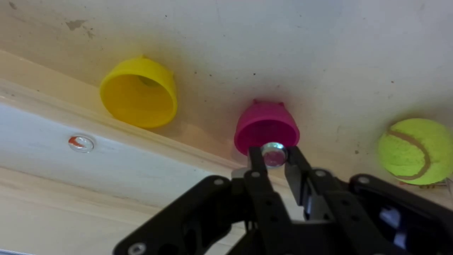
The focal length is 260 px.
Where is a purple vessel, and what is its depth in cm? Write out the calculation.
Location: (267, 111)
Opposite edges: (235, 130), (293, 119)
Apparent size = sqrt((293 - 235)**2 + (130 - 119)**2) = 59 px
Real size ~ 5.2 cm
Depth = focal length * real size / apparent size = 260 * 5.2 / 59 = 22.9 cm
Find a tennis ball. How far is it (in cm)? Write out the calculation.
Location: (416, 151)
Opposite edges: (415, 118), (415, 185)
Apparent size = 185 - 118 = 67 px
Real size ~ 6.1 cm
Depth = focal length * real size / apparent size = 260 * 6.1 / 67 = 23.7 cm
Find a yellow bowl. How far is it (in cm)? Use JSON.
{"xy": [139, 94], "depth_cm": 22.5}
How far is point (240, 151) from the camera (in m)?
0.244
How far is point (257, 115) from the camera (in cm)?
21.5
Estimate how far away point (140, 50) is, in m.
0.209
